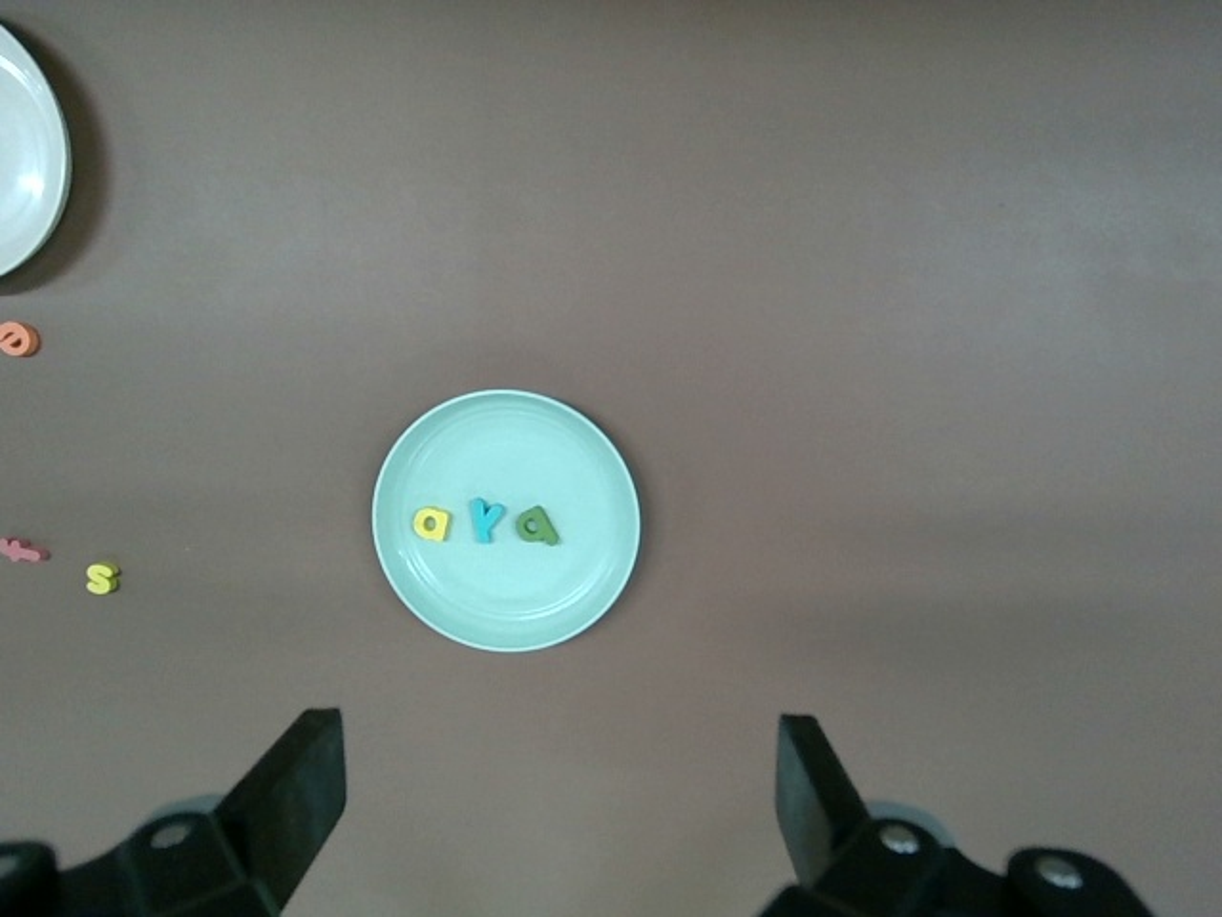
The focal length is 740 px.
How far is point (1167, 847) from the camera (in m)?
0.586
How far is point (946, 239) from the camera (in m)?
0.522
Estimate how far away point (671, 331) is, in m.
0.541
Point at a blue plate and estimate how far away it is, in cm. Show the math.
Position in the image: (516, 577)
Edges: (373, 520), (638, 520)
Span in the image = 638 - 373 = 265 px
Actual span ≈ 19.7 cm
Depth = focal length * actual span / span in the image = 740 * 19.7 / 265 = 55.0 cm
